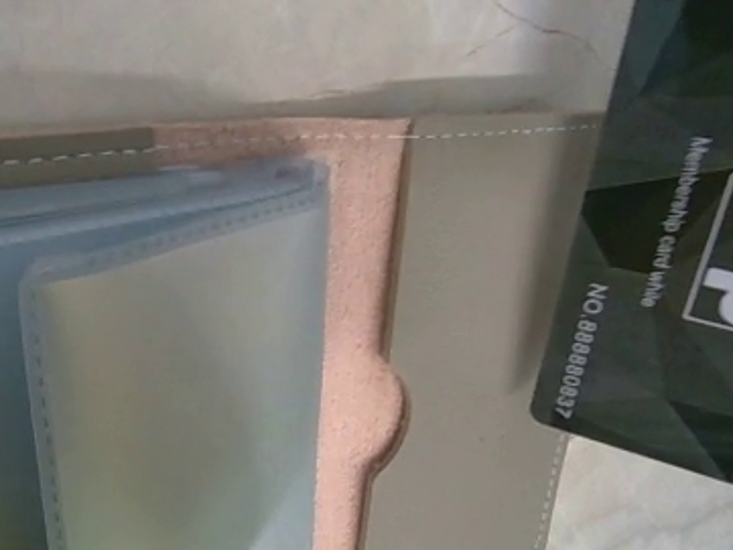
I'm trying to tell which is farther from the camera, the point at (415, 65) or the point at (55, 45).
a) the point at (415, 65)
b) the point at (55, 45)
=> a)
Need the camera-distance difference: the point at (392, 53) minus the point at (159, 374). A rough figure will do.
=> 5 centimetres
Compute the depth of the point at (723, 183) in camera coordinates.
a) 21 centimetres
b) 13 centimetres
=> b)
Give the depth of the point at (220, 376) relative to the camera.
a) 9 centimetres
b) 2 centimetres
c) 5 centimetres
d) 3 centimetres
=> a)
